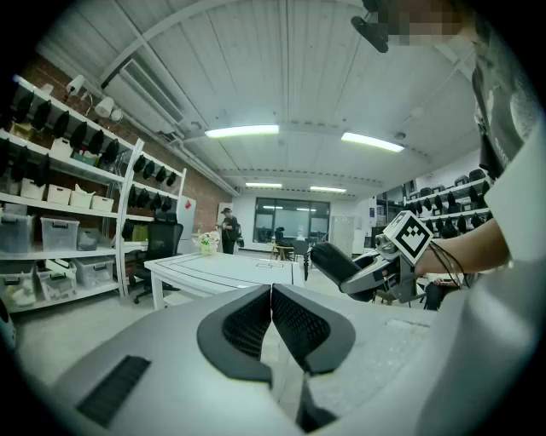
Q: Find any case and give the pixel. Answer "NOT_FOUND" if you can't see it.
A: (333,262)
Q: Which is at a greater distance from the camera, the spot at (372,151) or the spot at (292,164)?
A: spot at (292,164)
